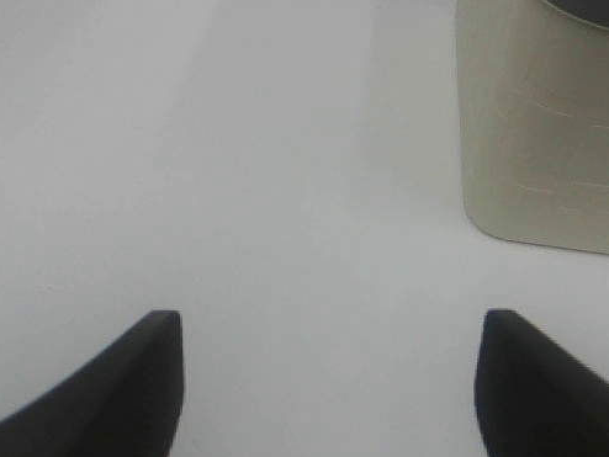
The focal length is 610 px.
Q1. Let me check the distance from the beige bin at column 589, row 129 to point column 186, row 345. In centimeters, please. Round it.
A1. 27 cm

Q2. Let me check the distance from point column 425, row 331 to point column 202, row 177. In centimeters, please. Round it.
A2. 19 cm

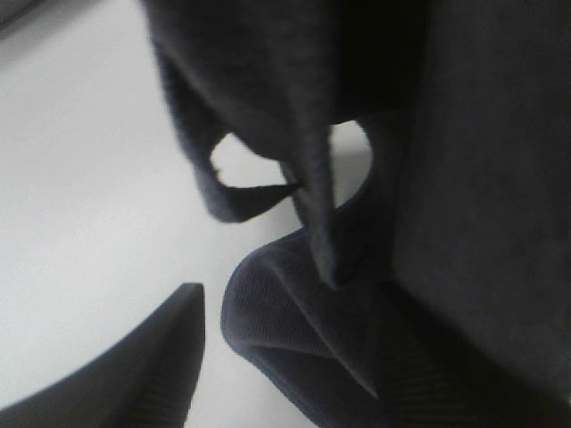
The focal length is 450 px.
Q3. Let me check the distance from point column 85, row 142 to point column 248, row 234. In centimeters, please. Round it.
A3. 10 cm

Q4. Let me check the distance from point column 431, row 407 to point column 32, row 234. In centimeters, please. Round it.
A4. 19 cm

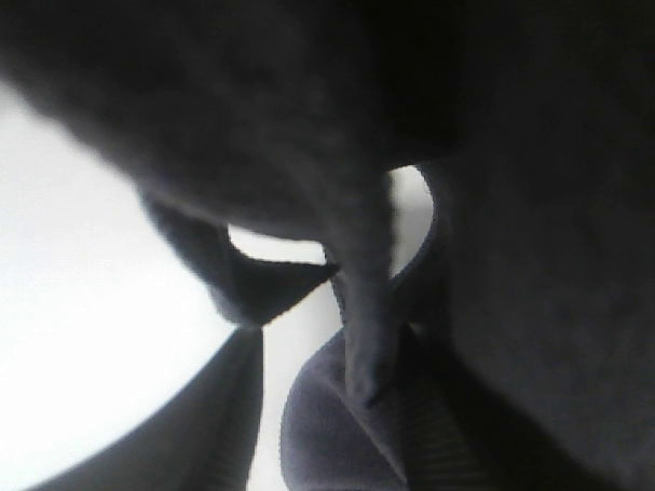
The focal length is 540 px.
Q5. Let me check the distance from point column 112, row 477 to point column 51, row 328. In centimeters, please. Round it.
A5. 15 cm

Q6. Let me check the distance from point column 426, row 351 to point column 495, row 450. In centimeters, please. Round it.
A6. 3 cm

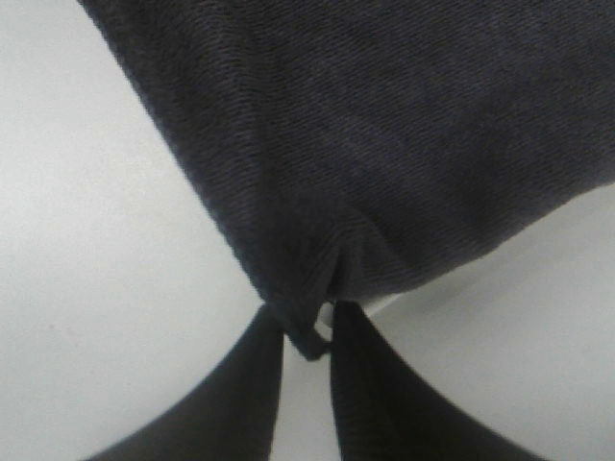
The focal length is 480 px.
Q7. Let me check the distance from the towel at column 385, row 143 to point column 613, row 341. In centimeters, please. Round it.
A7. 10 cm

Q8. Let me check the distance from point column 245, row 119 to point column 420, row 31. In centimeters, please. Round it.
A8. 5 cm

